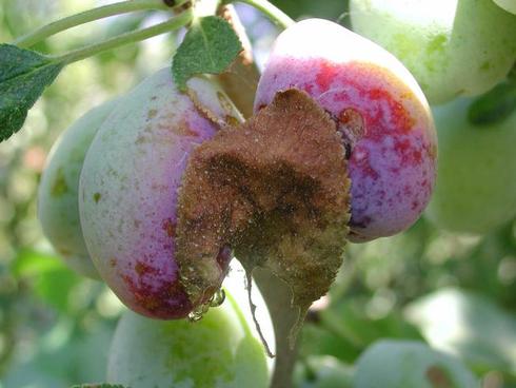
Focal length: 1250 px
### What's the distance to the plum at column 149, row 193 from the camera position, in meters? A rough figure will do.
around 0.23 m

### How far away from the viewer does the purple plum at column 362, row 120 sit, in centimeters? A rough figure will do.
around 23 cm

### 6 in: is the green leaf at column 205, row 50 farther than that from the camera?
yes

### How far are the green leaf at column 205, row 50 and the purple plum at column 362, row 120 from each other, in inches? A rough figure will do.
around 2 in

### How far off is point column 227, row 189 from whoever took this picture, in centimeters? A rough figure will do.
around 23 cm

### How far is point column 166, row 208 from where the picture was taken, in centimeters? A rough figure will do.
around 23 cm

